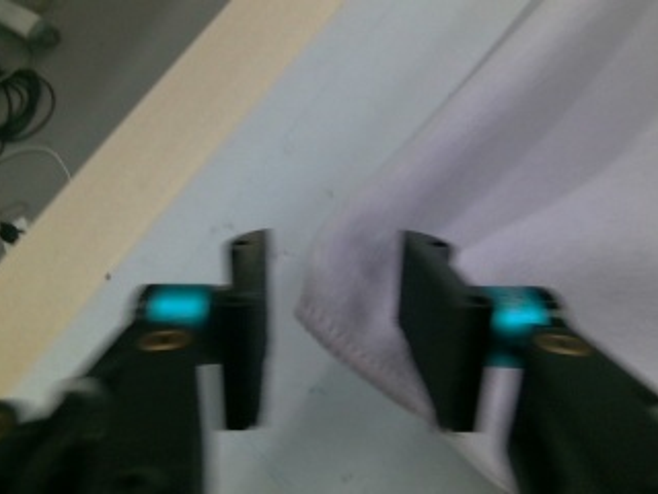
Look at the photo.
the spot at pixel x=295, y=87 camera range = 23.2 cm
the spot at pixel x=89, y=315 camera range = 21.0 cm
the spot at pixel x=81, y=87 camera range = 109.0 cm
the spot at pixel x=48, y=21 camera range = 117.3 cm
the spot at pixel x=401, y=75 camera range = 22.5 cm
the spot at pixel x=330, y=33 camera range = 23.9 cm
